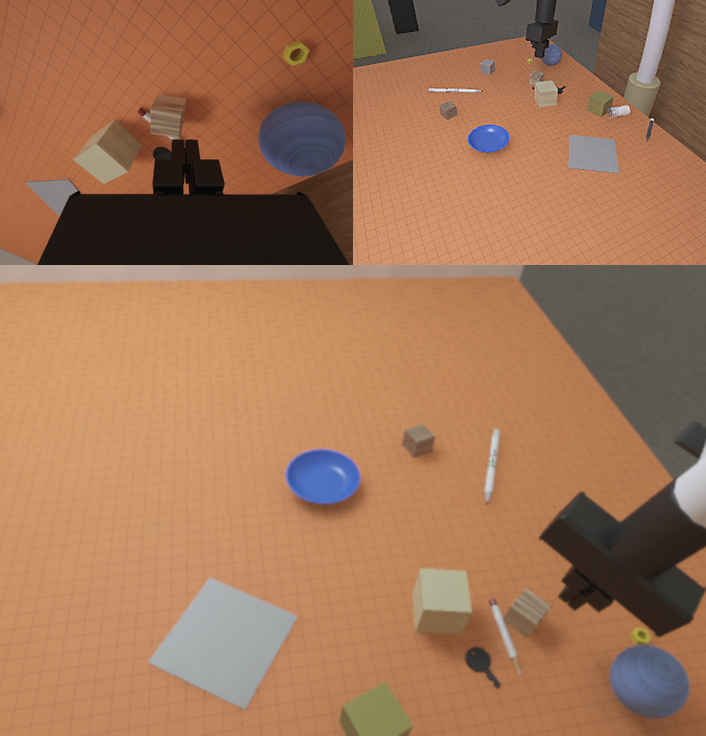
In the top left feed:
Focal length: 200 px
So how far is the key at (162, 153) from the cube at (168, 116)?
Answer:
85 millimeters.
Work out whether the tile at (53, 192) or the nut at (298, 58) is the more distant one.
Answer:
The tile.
What's the depth of the spot at (101, 190) in this frame?
Answer:
355 millimeters.
How far does the cube at (168, 116) lie from the point of view of this shot?
Answer:
198 millimeters.
